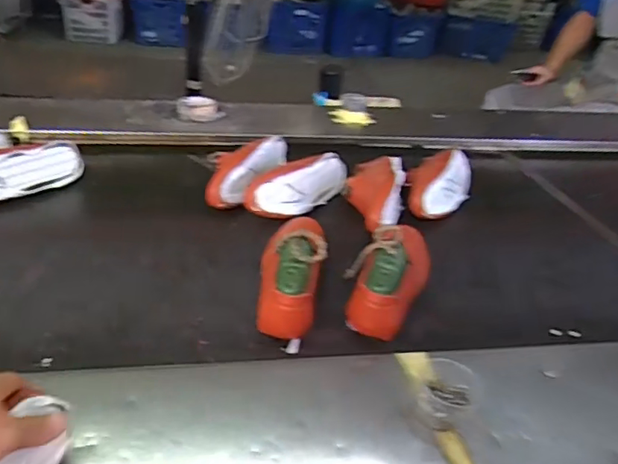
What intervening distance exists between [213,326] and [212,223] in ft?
0.910

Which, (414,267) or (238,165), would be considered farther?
(238,165)

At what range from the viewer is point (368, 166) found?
1.101m

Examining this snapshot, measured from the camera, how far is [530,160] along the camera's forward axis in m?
1.333

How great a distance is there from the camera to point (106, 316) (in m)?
0.706

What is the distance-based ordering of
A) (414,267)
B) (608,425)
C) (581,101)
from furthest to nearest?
(581,101) > (414,267) > (608,425)

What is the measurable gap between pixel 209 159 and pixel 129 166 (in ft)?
0.544

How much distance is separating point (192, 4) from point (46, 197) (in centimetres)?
72.5

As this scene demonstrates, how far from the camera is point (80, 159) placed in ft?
3.303

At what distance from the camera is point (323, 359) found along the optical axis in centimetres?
64.0

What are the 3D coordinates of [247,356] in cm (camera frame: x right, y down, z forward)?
(-7.7, 15.6, 68.3)

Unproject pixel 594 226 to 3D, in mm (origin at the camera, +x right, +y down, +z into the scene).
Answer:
(518, -10, 1030)

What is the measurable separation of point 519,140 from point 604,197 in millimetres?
321

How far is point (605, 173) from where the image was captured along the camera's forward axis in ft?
3.842

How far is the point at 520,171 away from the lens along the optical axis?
1.285 meters

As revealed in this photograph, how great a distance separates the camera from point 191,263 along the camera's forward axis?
0.828 m

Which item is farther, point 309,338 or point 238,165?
point 238,165

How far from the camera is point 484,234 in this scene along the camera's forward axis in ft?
3.406

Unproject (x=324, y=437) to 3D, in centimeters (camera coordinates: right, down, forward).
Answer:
(1.5, 20.3, 54.3)

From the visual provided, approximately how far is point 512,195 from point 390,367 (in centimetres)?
66.4

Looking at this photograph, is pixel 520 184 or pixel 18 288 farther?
pixel 520 184

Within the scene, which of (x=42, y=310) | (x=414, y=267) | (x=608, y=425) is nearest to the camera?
(x=608, y=425)

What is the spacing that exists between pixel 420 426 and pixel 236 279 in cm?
33.4
